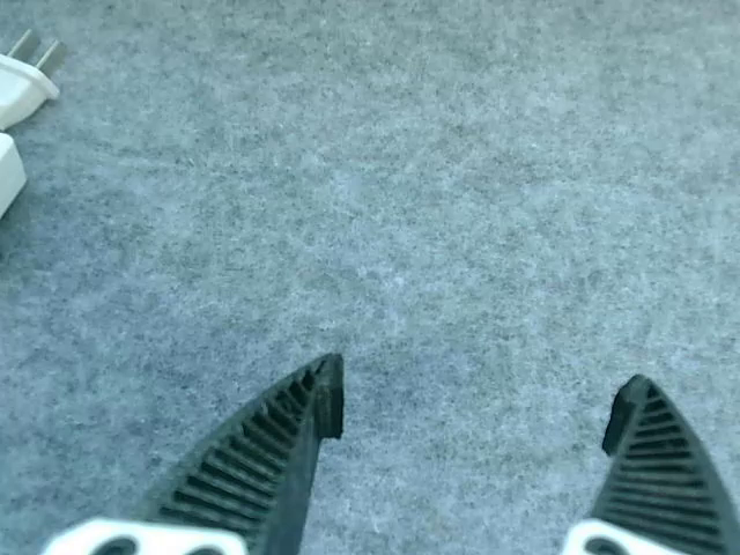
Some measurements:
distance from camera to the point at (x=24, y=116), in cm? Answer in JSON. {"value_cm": 18.6}
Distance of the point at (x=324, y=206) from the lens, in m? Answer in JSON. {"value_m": 0.182}
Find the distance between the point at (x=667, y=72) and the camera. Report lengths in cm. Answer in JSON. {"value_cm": 21.8}
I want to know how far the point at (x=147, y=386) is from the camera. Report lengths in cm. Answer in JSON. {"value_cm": 15.7}
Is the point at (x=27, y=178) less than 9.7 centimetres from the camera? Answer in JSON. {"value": false}
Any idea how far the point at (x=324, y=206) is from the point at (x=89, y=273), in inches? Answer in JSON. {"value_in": 3.1}
